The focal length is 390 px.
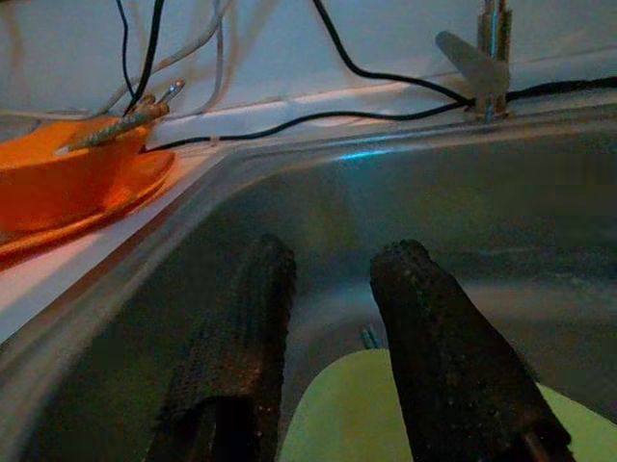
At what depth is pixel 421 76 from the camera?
38.6 cm

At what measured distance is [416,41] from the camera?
371mm

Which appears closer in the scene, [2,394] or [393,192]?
[2,394]

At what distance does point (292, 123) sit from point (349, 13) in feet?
0.411

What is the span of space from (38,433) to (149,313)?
0.080 meters

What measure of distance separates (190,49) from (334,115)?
6.64 inches

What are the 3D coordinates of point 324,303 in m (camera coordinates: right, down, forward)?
(0.016, 0.075, 0.377)

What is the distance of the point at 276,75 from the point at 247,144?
82 mm

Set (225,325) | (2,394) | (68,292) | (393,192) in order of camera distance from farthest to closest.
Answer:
(393,192), (68,292), (2,394), (225,325)

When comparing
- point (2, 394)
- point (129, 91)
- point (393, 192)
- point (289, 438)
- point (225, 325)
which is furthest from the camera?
point (129, 91)

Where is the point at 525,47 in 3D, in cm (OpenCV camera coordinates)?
(20.9, -17.1, 36.9)

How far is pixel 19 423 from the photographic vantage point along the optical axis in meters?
0.139

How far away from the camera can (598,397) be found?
0.269m

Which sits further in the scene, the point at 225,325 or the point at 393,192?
the point at 393,192

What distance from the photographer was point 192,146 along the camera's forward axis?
1.492 ft

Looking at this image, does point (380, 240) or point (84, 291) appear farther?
point (380, 240)

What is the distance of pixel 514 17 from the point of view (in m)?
0.357

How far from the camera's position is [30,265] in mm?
260

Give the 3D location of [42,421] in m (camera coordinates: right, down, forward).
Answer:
(-0.098, 0.073, 0.143)

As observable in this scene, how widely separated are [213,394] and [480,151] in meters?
0.332

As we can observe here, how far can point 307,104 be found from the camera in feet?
1.403

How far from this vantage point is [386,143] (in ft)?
1.153

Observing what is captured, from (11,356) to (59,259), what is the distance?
0.103 meters
